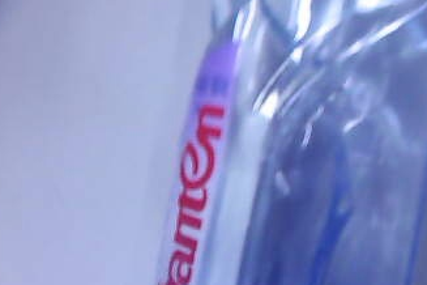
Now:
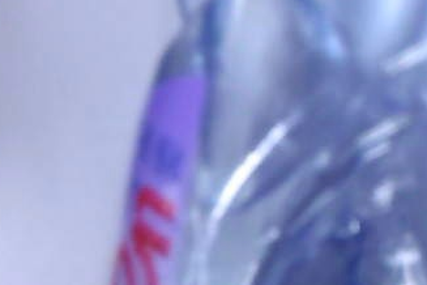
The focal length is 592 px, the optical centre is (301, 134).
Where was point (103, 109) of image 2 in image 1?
[131, 106]
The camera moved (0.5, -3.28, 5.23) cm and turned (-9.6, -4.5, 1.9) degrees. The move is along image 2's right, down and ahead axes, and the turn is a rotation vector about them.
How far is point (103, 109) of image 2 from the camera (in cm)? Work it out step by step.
In image 1: (131, 106)
Lens distortion: small
With the camera's turn undone = (131, 106) rotated by (9.6, 4.5, -1.9) degrees = (175, 11)
Disparity in y = 11 - 109 = -98 px
Pixels from centre = 11 - 134 = -123 px
Depth = (focal length · move down - pixels from centre · move ahead) / disparity = (592 · (-3.28) - (-123) · 5.23) / (-98) = (-1941.76 - (-643.29)) / (-98) = -1298.47 / (-98) = 13.2 cm
